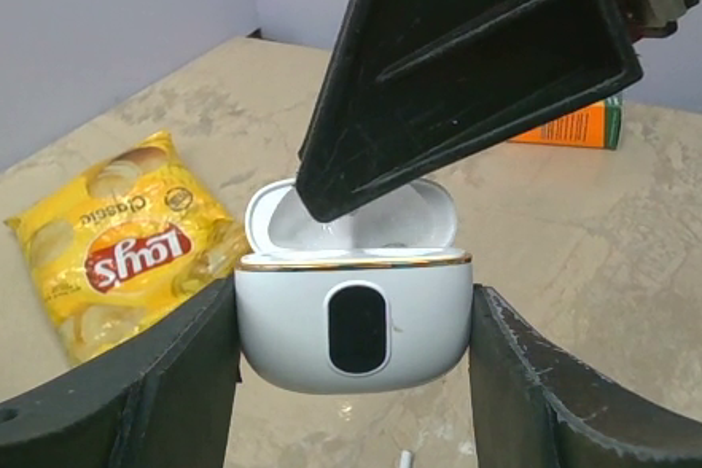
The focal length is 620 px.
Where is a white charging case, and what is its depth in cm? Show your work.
Position in the image: (355, 301)
Opposite edges: (236, 286), (471, 286)
Size in pixels = 471 - 236 = 235 px
True size: about 5.1 cm
Depth = focal length * true size / size in pixels = 620 * 5.1 / 235 = 13.5 cm
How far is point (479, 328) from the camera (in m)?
0.13
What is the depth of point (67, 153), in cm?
68.3
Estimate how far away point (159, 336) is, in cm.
10.6
